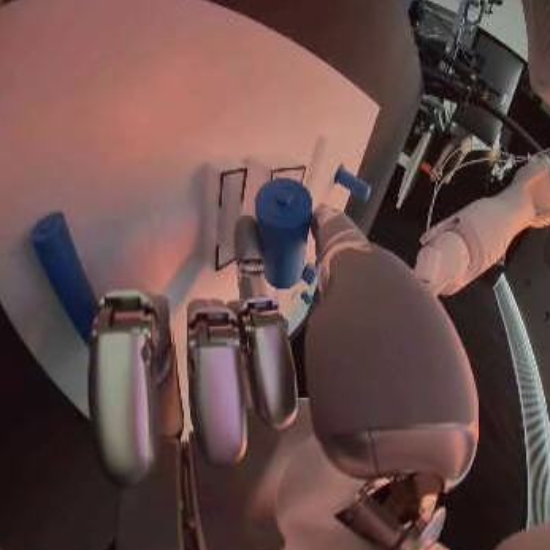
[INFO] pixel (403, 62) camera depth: 25 centimeters
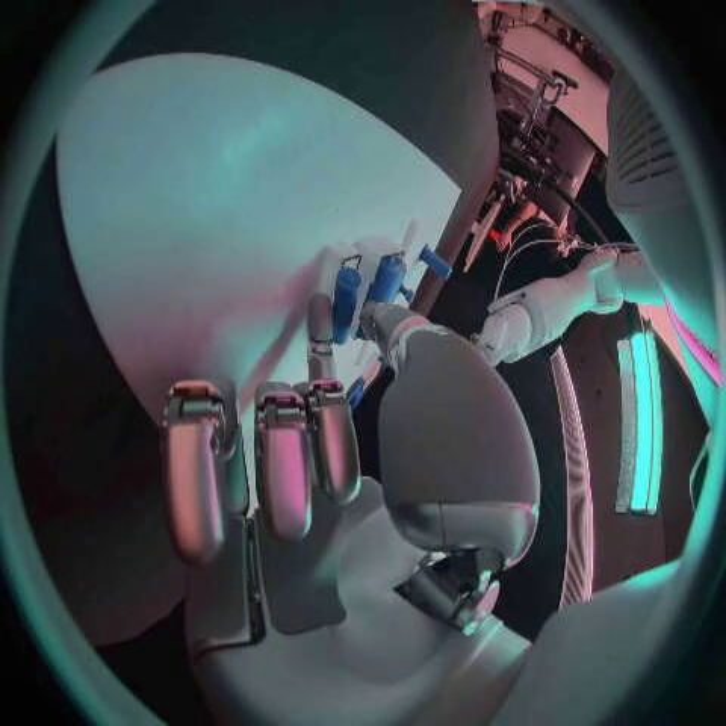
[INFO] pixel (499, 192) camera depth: 101 centimeters
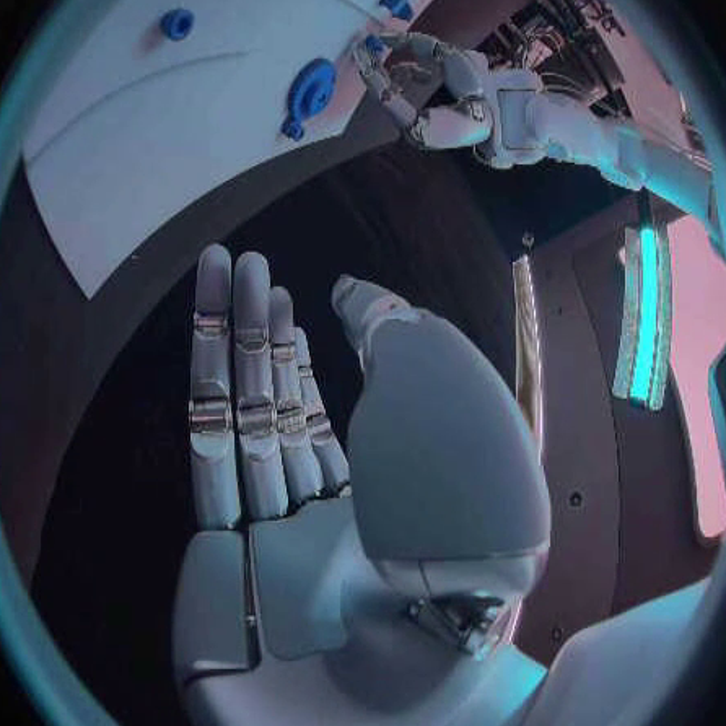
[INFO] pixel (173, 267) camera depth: 18 centimeters
